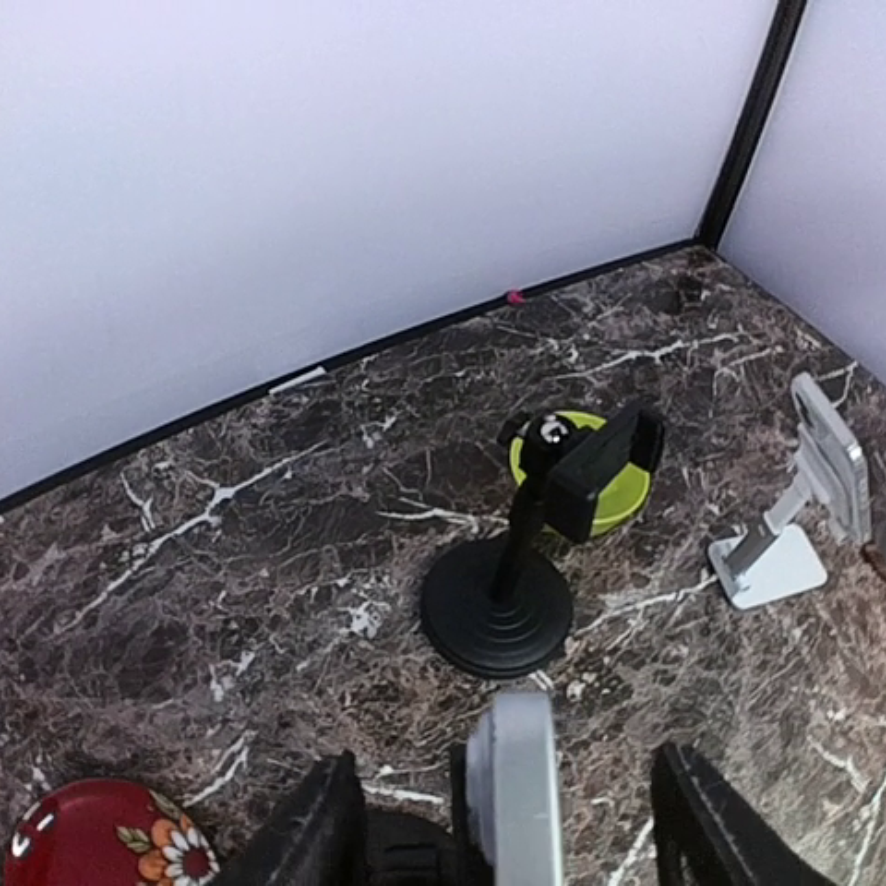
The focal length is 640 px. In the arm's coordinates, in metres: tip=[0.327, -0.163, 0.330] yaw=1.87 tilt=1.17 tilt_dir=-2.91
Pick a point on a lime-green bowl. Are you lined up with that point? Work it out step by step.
Lime-green bowl: at (624, 508)
Where the gripper would land, going straight down: (511, 781)
Error right in the picture: about 0.139 m
Error up in the picture: about 0.274 m
Picture right, in the arm's axes = (cos(yaw), sin(yaw)) = (cos(1.87), sin(1.87)) = (-0.295, 0.956)
Picture up, in the arm's axes = (-sin(yaw), cos(yaw)) = (-0.956, -0.295)
Move = error right * picture right + error up * picture up = 0.139 * (-0.295, 0.956) + 0.274 * (-0.956, -0.295) = (-0.303, 0.052) m
New position = tip + move = (0.327, -0.163) + (-0.303, 0.052) = (0.024, -0.111) m
Distance to move = sqrt((-0.303)^2 + 0.052^2) = 0.307 m
Lined up (within 0.02 m)? 0.307 >= 0.02, so no
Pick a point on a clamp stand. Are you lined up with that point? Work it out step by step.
Clamp stand: at (497, 604)
Where the gripper would land, going straight down: (511, 781)
Error right in the picture: about 0.040 m, ignoring height (the point only appears left of the landing spot because of the viewpoint)
Error up in the picture: about 0.195 m
Picture right, in the arm's axes = (cos(yaw), sin(yaw)) = (cos(1.87), sin(1.87)) = (-0.295, 0.956)
Picture up, in the arm's axes = (-sin(yaw), cos(yaw)) = (-0.956, -0.295)
Move = error right * picture right + error up * picture up = 0.040 * (-0.295, 0.956) + 0.195 * (-0.956, -0.295) = (-0.198, -0.019) m
New position = tip + move = (0.327, -0.163) + (-0.198, -0.019) = (0.129, -0.182) m
Distance to move = sqrt((-0.198)^2 + (-0.019)^2) = 0.199 m
Lined up (within 0.02 m)? 0.199 >= 0.02, so no
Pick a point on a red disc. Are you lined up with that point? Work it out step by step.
Red disc: at (98, 831)
Where the gripper would land, going straight down: (511, 781)
Error right in the picture: about -0.214 m
Error up in the picture: about -0.001 m
Picture right, in the arm's axes = (cos(yaw), sin(yaw)) = (cos(1.87), sin(1.87)) = (-0.295, 0.956)
Picture up, in the arm's axes = (-sin(yaw), cos(yaw)) = (-0.956, -0.295)
Move = error right * picture right + error up * picture up = -0.214 * (-0.295, 0.956) + (-0.001) * (-0.956, -0.295) = (0.064, -0.204) m
New position = tip + move = (0.327, -0.163) + (0.064, -0.204) = (0.391, -0.367) m
Distance to move = sqrt(0.064^2 + (-0.204)^2) = 0.214 m
Lined up (within 0.02 m)? 0.214 >= 0.02, so no
